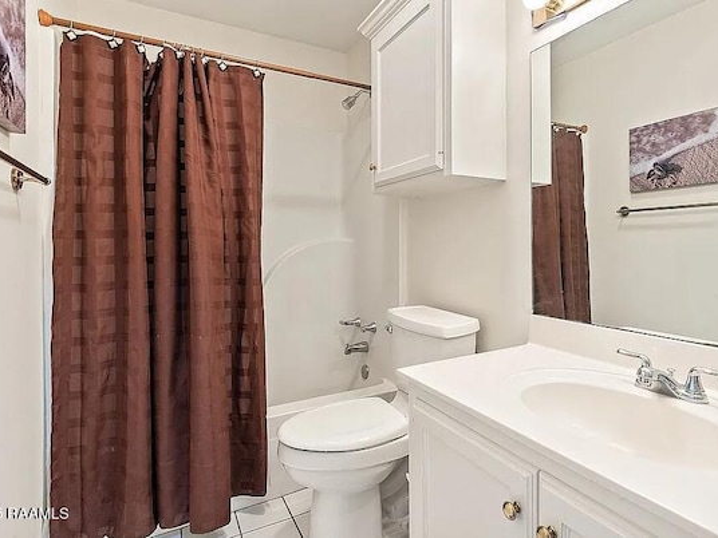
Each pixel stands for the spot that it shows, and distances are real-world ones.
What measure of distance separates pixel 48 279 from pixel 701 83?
2032 millimetres

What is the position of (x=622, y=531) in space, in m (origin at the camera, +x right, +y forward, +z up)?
(0.39, 0.56, -0.39)

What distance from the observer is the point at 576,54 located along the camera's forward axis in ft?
3.82

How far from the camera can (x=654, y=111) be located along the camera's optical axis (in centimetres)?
98

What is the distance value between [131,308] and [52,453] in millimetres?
544

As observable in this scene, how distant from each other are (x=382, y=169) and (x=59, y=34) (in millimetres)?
1248

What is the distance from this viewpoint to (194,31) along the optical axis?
85.5 inches

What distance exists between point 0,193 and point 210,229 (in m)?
0.60

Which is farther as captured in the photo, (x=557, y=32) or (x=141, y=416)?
(x=141, y=416)

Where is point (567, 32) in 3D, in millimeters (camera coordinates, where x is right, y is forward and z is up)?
(637, 1175, 721)

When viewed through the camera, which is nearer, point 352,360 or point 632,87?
point 632,87

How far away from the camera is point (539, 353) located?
1178mm

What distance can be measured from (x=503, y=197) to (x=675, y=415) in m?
0.83

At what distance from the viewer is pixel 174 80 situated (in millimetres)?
1534

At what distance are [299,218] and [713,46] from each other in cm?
196

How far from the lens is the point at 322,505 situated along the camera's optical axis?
1451 mm

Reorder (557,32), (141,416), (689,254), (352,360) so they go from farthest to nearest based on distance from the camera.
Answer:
(352,360), (141,416), (557,32), (689,254)

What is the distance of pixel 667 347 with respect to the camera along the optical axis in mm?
933

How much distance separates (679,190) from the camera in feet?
3.07

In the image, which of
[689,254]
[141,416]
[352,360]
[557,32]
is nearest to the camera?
[689,254]

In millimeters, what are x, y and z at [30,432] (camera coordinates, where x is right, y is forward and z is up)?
(-1006, 1283, -504)

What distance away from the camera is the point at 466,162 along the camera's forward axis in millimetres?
1290
